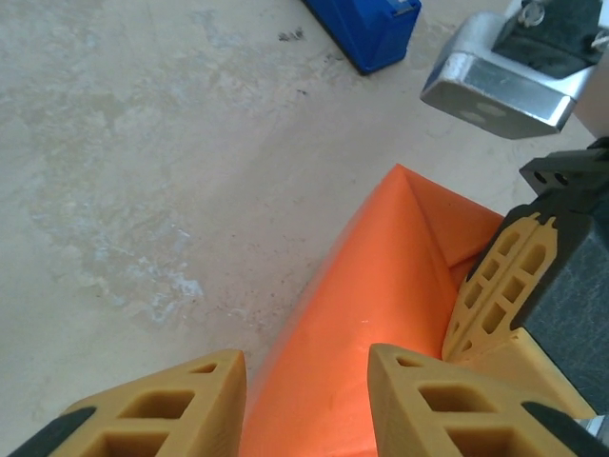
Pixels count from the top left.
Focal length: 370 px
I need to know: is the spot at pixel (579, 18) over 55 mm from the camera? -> yep
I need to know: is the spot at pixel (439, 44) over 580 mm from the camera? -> nope
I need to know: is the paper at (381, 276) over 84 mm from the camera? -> yep
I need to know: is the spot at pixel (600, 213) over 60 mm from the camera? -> yep
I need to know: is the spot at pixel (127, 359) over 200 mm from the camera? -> yep
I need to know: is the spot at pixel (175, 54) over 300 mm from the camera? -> yep
